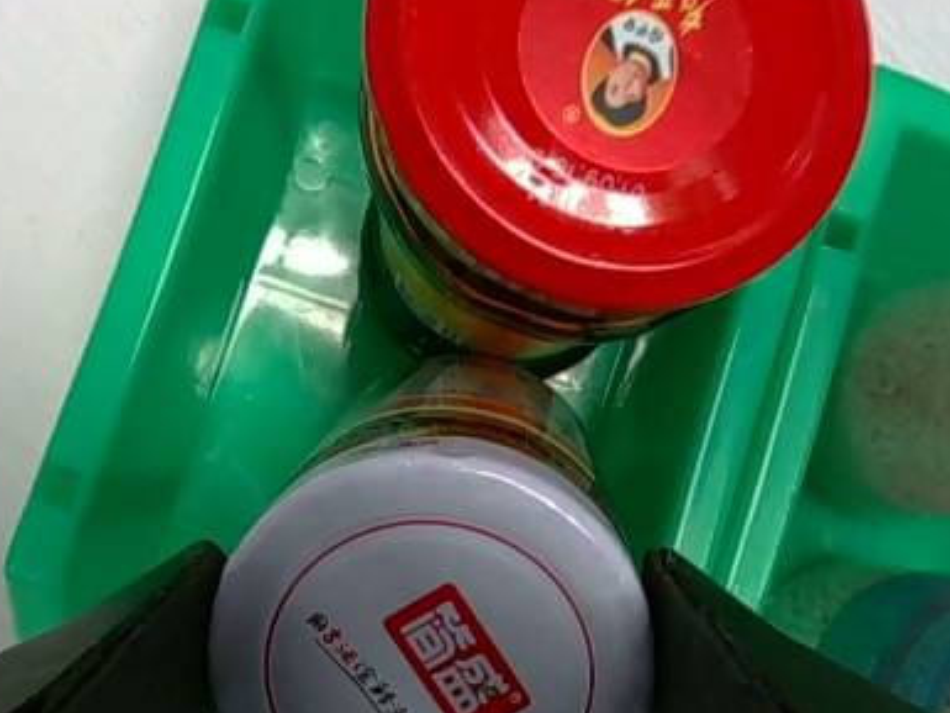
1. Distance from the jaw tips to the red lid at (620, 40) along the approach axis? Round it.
approx. 3 centimeters
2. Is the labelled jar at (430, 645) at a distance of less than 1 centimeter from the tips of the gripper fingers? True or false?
false
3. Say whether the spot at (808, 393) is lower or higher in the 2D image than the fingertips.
higher
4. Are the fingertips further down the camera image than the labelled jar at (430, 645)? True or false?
false
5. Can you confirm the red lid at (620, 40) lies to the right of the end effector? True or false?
true
